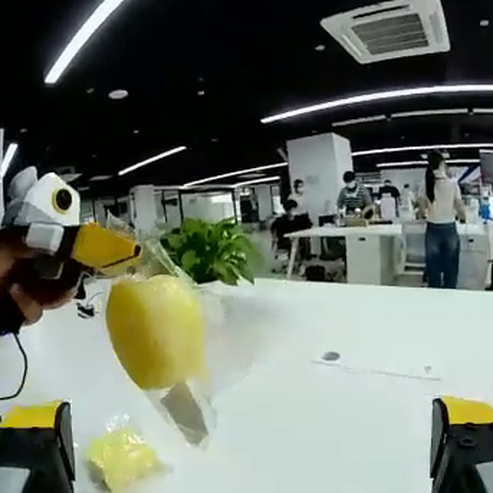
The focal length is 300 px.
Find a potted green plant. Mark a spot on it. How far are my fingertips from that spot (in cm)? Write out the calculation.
Where the fingertips would meet: pixel (277, 395), depth ≈ 12.8 cm
Potted green plant: pixel (213, 252), depth ≈ 85.8 cm
Forward = object depth - fingertip depth = 85.8 - 12.8 = 73.0 cm
Right of the fingertips ≈ -12.2 cm
Down from the fingertips ≈ -11.1 cm
Straight-line distance = √(forward² + right² + down²) = √(73.0² + (-12.2)² + (-11.1)²) = 74.8 cm
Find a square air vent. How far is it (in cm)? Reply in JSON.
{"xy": [383, 36], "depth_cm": 167.9}
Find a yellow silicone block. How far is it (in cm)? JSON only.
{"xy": [121, 456], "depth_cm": 32.0}
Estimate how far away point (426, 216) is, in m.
2.423
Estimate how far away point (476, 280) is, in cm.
242.6
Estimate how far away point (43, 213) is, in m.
0.236
